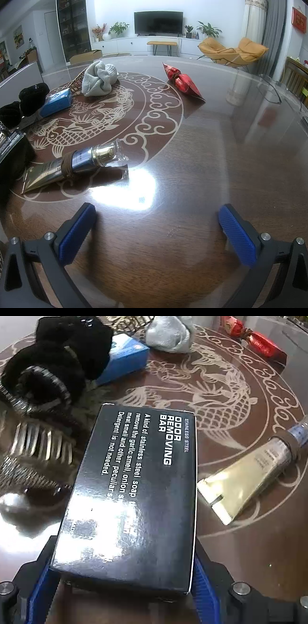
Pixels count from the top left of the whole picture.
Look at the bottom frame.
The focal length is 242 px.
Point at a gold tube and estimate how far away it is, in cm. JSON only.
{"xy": [249, 469], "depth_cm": 14.9}
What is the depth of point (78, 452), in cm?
15.8
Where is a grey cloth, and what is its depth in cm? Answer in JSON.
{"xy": [172, 326], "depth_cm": 20.7}
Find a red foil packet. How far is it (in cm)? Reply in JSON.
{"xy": [256, 341], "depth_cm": 26.5}
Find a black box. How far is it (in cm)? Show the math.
Pixel: (133, 494)
Opposite edges: (72, 485), (195, 507)
Size in pixels = √((195 - 72)² + (507 - 485)²) = 125 px
Actual size ≈ 5.6 cm
Distance from the camera = focal length × actual size / size in pixels = 242 × 5.6 / 125 = 10.8 cm
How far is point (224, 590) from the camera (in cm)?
7.4
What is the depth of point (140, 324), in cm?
22.8
